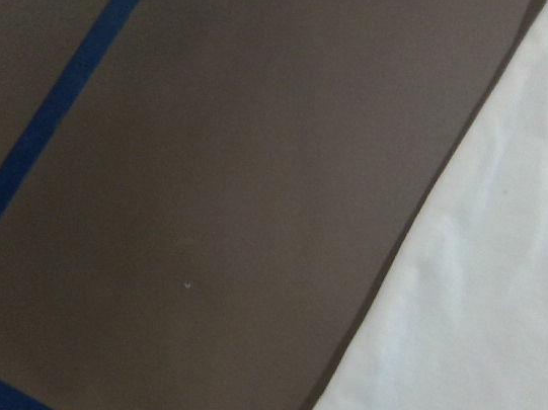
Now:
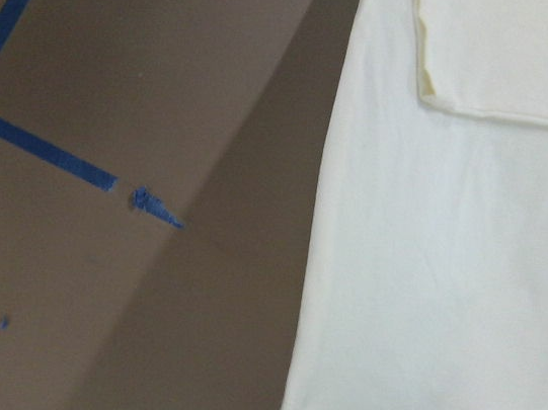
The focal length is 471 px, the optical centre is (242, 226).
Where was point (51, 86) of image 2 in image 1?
[47, 309]
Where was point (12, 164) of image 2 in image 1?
out of view
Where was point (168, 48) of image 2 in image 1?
[231, 244]
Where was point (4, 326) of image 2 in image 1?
out of view
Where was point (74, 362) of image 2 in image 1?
out of view
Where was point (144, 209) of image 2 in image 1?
out of view
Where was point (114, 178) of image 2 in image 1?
out of view
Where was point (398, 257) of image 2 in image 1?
out of view
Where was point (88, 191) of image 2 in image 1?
out of view
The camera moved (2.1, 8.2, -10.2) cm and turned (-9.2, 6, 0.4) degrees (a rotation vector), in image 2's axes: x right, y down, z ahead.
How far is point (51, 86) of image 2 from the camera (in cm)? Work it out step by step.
Match in image 1: (47, 309)
Lens distortion: small
Corrected for the turn = (47, 309) rotated by (9.2, -6, -0.4) degrees = (-10, 236)
Disparity in y = 236 − 86 = 150 px
Pixels from centre = 236 − 226 = 10 px
Depth = (focal length × move down − pixels from centre × move ahead) ÷ disparity = (471 × 8.2 − 10 × (-10.2)) ÷ 150 = (3862.2 − (-102)) ÷ 150 = 3964.2 ÷ 150 = 26.4 cm
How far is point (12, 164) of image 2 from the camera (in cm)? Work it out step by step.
Match in image 1: out of view, so can't triangulate
Depth ≈ 26.3 cm
